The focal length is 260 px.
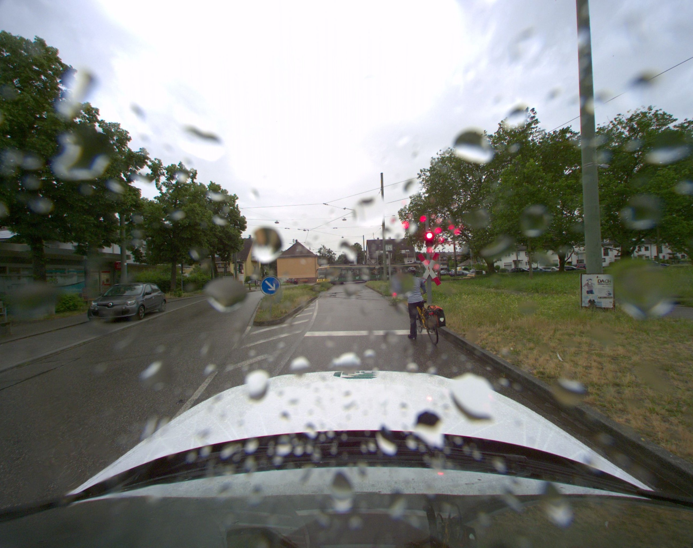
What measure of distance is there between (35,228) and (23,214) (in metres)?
0.90

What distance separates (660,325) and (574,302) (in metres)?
2.01

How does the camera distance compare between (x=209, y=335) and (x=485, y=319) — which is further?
(x=209, y=335)

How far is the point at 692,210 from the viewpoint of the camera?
92.1 feet

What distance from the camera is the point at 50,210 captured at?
1255 centimetres

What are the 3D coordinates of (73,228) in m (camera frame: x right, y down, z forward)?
(-14.36, -2.25, 13.39)

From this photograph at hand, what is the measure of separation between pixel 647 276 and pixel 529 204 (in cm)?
747

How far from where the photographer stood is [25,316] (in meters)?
11.7

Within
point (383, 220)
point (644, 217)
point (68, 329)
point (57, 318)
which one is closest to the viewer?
point (68, 329)

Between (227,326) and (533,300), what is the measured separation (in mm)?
9599

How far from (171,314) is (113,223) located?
8178 millimetres

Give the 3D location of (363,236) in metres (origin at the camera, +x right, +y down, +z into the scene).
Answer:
(3.16, -9.57, 69.95)

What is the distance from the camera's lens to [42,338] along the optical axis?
7693 millimetres

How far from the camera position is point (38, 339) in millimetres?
7656

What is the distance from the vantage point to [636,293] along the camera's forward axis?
10572mm

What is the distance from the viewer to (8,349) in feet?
21.8

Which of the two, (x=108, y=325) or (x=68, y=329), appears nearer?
(x=68, y=329)

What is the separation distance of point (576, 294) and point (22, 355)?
14.2 meters

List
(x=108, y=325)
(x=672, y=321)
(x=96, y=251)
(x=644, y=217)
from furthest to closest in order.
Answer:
(x=644, y=217), (x=96, y=251), (x=108, y=325), (x=672, y=321)

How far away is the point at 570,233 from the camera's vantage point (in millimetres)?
29401

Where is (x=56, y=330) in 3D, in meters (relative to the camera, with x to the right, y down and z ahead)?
(-10.14, 1.96, 8.93)

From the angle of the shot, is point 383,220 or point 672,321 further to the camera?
point 383,220

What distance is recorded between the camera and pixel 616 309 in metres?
6.64
